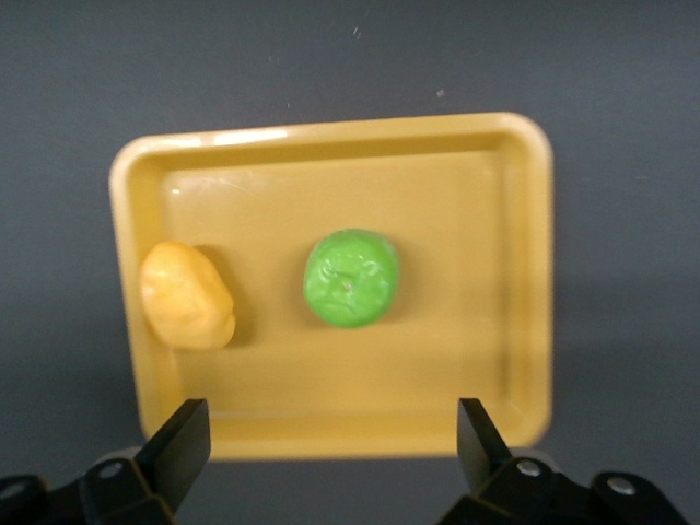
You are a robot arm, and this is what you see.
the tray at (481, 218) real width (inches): 13
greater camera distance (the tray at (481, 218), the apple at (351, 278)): tray
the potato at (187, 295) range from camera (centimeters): 30
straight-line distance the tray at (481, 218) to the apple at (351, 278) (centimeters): 12
